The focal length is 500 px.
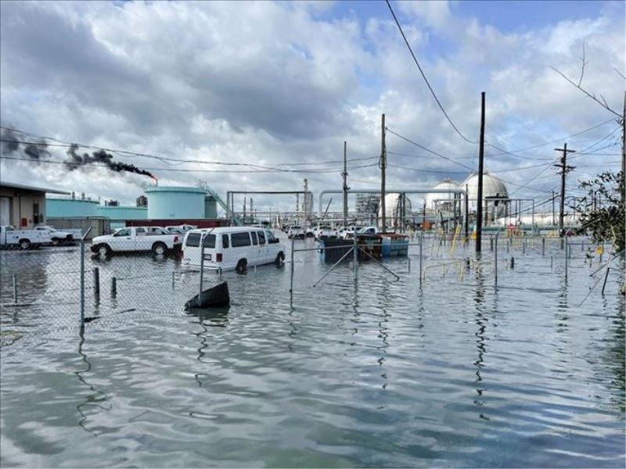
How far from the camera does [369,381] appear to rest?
6.54 metres

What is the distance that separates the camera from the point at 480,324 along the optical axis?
1016 centimetres

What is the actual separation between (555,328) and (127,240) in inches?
1004

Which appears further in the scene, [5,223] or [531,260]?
[5,223]

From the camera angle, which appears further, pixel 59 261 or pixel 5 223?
pixel 5 223

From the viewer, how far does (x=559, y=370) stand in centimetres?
702

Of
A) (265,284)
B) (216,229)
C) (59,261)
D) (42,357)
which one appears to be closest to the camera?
(42,357)

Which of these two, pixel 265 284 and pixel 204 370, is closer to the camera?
pixel 204 370

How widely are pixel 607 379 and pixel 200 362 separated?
5.67 m

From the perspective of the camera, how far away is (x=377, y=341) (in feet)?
28.3

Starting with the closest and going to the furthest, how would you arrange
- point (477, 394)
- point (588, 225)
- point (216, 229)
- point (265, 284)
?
point (477, 394), point (588, 225), point (265, 284), point (216, 229)

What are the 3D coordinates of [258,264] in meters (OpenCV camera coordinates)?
(-2.38, 1.32, 21.73)

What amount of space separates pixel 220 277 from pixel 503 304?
9473mm

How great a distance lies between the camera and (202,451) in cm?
464

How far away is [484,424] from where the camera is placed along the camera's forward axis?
5.20m

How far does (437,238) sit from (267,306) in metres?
40.7

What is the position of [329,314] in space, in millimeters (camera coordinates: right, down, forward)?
(377, 1796, 11125)

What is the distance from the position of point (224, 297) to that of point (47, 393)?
6.11m

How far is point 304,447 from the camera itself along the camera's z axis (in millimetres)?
4730

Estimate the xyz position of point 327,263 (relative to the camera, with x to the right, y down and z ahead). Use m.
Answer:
(0.74, 1.47, 25.50)

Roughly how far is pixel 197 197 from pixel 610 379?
2429 inches

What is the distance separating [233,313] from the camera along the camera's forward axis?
442 inches

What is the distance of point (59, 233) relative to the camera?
129 feet
